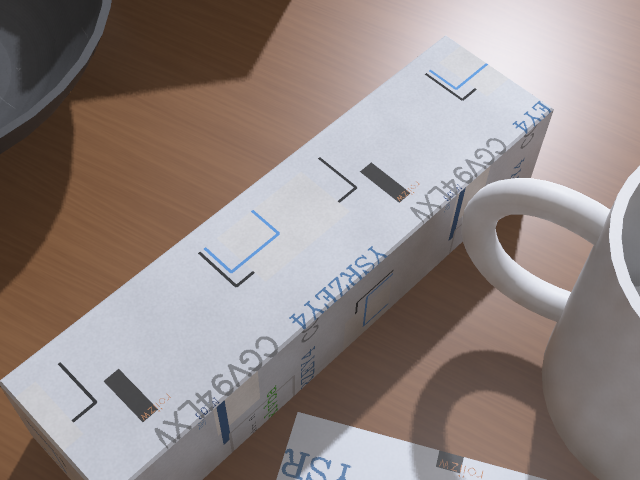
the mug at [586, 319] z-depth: 0.249 metres.
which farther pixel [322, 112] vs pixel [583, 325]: Pixel [322, 112].
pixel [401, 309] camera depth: 0.308 metres.
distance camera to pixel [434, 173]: 0.288 metres.
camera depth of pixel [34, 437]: 0.278 metres.
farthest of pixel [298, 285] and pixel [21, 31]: Pixel [21, 31].
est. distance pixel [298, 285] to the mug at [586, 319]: 0.078 metres.
